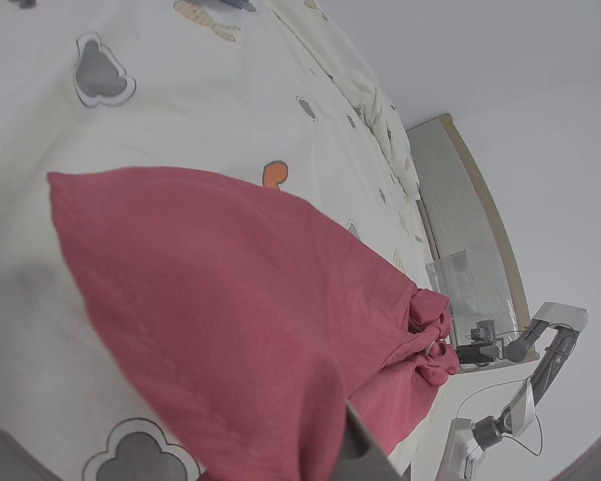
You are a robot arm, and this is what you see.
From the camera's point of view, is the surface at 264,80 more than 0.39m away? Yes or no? no
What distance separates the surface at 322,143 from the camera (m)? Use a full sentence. Judging by eye, the surface at 322,143 is 0.291m from the camera.
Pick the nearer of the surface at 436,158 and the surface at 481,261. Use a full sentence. Between the surface at 436,158 and the surface at 481,261, the lens is nearest to the surface at 481,261.
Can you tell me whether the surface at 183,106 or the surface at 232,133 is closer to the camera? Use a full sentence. Between the surface at 232,133 and the surface at 183,106, the nearer to the camera turns out to be the surface at 183,106.
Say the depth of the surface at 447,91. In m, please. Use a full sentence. The surface at 447,91 is at a depth of 1.069m.
